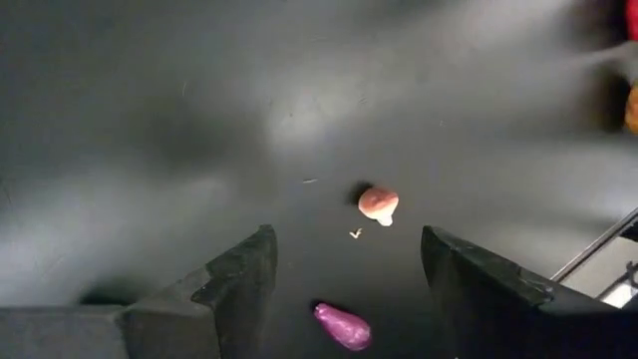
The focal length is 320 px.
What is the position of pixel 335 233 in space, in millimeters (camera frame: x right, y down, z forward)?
(11, 41, 259)

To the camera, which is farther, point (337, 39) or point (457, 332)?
point (337, 39)

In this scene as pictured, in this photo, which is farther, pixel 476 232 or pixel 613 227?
pixel 613 227

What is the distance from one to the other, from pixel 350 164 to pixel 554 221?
0.907ft

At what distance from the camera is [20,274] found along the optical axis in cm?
18.5

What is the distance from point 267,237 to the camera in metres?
0.10

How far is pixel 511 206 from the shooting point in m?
0.33

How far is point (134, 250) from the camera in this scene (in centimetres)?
20.6

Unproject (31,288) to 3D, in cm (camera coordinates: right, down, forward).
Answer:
(-17.1, 6.2, 18.9)

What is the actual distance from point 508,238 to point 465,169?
108 millimetres

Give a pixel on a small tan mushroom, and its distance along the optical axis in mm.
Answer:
(379,203), 243 mm

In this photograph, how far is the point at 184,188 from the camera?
0.21m

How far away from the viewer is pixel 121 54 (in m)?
0.18

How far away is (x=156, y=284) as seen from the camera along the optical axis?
0.705ft

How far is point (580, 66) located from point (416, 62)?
8.11 inches

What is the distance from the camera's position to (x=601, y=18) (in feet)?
1.06

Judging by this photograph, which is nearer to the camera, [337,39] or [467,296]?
[467,296]

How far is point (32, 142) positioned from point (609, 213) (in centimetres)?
57.6
